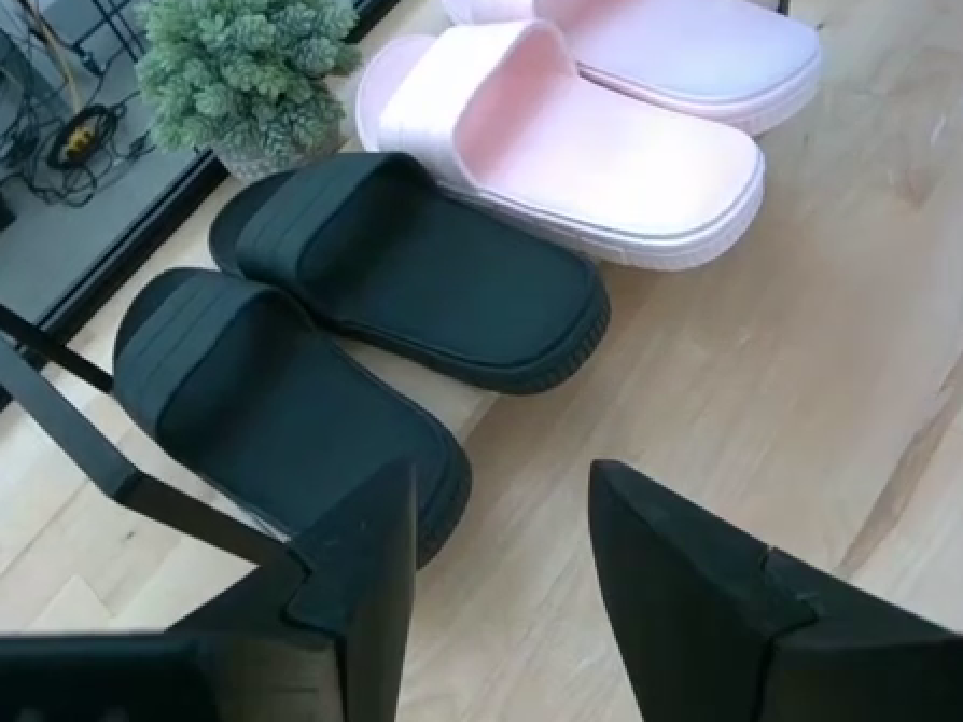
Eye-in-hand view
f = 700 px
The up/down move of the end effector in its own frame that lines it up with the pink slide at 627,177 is 3.2 centimeters up.
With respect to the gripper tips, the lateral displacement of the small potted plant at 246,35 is 12.8 centimeters to the left.
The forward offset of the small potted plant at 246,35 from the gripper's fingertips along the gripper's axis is 35.3 centimeters.
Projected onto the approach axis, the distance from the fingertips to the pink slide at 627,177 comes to 24.0 centimeters.
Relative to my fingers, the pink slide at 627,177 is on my right.
